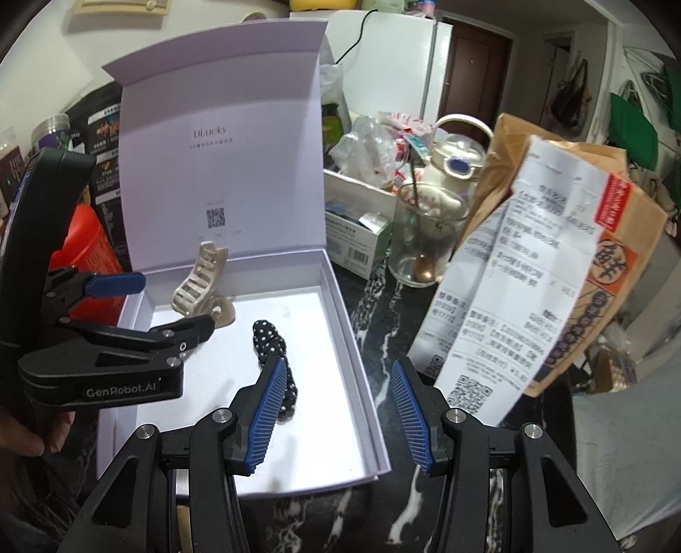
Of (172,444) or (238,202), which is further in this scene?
(238,202)

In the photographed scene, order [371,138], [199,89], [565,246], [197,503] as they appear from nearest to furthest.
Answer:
[197,503] < [565,246] < [199,89] < [371,138]

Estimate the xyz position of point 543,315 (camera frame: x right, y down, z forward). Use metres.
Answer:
(0.150, 0.027, 0.158)

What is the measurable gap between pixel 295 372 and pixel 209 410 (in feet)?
0.30

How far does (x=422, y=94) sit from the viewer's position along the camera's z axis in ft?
2.27

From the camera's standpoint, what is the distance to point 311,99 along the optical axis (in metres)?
0.23

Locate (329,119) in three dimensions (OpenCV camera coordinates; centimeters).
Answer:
(-2.1, -29.4, 44.7)

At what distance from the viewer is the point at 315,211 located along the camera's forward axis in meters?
0.27

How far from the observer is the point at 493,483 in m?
0.17

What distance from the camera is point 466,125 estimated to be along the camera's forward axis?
115.43 inches

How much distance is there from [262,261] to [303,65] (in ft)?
0.71

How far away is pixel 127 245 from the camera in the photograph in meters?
0.23

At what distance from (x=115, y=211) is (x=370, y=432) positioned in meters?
0.35

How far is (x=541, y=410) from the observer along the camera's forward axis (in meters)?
0.22

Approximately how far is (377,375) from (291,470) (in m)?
0.12

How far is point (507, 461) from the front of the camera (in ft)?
0.19

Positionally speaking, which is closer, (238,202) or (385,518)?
(385,518)

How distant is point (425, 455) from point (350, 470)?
15.5cm

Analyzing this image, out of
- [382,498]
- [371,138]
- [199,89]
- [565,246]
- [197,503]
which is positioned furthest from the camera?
[371,138]

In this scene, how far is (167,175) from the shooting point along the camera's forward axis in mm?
222

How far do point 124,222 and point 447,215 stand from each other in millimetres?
389

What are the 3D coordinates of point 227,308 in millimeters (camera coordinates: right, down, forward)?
(-121, 33, 271)

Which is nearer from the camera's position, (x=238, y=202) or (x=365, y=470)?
(x=365, y=470)
